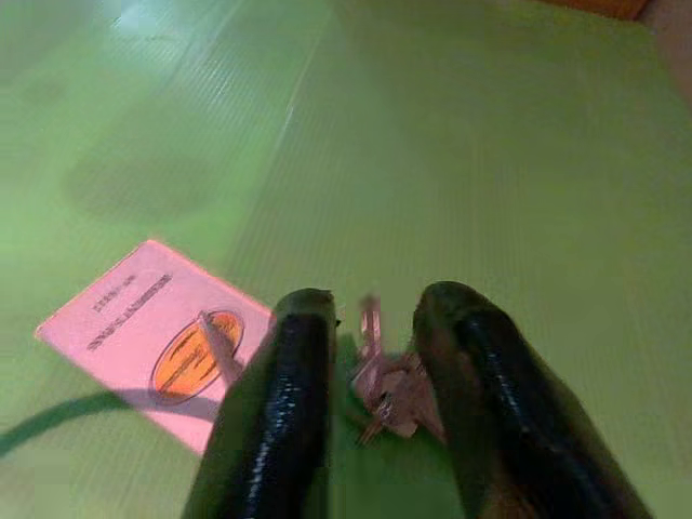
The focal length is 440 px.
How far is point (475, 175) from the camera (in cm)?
24.2
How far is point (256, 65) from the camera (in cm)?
26.8
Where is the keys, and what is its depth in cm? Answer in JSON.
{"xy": [387, 389], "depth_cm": 15.2}
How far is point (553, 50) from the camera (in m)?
0.350
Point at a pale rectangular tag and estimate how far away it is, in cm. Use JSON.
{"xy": [152, 335], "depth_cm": 15.7}
